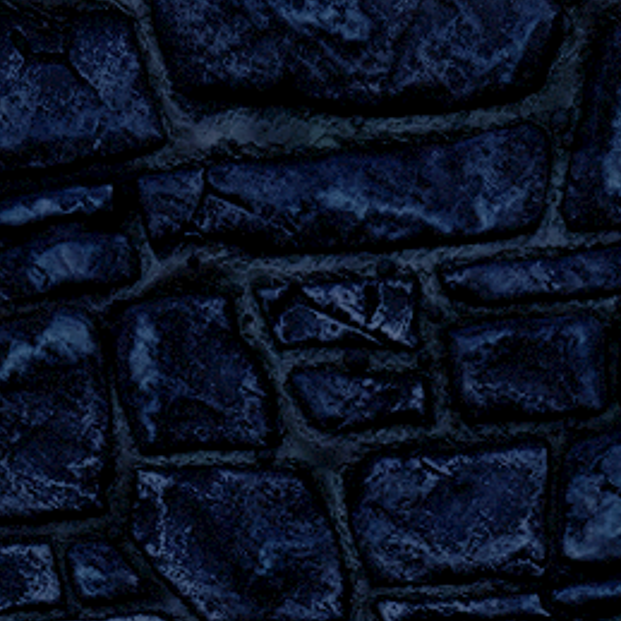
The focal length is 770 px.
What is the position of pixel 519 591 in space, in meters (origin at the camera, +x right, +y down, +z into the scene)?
(0.80, 1.09, 2.82)

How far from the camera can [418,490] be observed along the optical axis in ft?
9.08

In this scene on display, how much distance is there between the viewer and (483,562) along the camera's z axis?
2811mm

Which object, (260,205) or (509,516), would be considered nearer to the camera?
(260,205)

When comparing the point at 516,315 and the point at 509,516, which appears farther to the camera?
the point at 509,516

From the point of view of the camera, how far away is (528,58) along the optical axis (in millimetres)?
2393

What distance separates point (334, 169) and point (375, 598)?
1.63 meters

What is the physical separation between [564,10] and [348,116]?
2.29 ft

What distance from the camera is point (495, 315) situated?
258 cm

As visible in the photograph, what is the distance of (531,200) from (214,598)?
75.3 inches

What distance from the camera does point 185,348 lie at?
2725mm

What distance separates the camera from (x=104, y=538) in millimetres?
2948

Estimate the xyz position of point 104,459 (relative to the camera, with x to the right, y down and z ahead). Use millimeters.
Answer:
(-774, 570, 2863)

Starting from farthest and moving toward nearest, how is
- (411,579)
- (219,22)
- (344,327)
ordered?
1. (411,579)
2. (344,327)
3. (219,22)

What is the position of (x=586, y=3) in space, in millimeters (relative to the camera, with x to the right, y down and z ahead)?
(812, -885, 2344)

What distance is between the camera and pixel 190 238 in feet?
8.63

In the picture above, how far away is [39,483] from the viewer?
2.91 m

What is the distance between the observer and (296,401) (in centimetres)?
273

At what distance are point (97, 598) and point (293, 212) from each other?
1.75 m

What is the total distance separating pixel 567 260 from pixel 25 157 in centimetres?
181

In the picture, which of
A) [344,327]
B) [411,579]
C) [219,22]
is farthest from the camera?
[411,579]

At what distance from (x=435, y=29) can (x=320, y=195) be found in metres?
0.60
